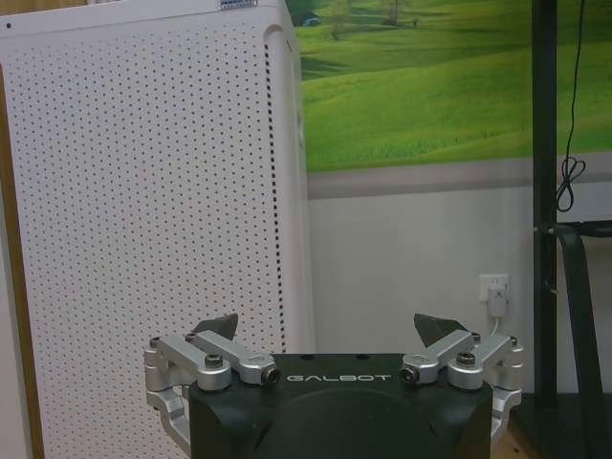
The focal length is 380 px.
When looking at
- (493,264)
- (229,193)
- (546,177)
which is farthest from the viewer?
(493,264)

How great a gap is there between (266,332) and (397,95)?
810mm

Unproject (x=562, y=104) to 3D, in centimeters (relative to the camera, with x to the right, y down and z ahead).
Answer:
(71.7, -36.5, 105.2)

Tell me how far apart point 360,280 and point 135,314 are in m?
0.68

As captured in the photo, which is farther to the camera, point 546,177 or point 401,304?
point 401,304

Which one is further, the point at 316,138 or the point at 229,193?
the point at 316,138

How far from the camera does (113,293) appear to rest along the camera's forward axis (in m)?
0.72

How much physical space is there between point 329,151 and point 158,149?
23.39 inches

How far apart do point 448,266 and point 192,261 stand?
0.78 metres

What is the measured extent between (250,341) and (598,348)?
1.04 meters

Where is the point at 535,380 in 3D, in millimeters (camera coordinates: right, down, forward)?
(625, 400, 1029)

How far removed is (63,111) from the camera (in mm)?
705

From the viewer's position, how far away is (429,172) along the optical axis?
1.13m

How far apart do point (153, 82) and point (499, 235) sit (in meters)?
0.99

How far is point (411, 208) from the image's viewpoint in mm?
1143

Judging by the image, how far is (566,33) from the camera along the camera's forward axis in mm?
1042

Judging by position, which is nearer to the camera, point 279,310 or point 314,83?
point 279,310

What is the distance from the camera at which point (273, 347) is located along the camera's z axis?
0.69 m

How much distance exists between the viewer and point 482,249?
1.12 m

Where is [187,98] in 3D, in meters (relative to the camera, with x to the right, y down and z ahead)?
(-0.213, -0.243, 0.671)

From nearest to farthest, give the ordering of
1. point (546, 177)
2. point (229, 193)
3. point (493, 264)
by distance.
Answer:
point (229, 193) → point (546, 177) → point (493, 264)

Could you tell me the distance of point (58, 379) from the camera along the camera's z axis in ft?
2.48

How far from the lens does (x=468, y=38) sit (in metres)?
1.08
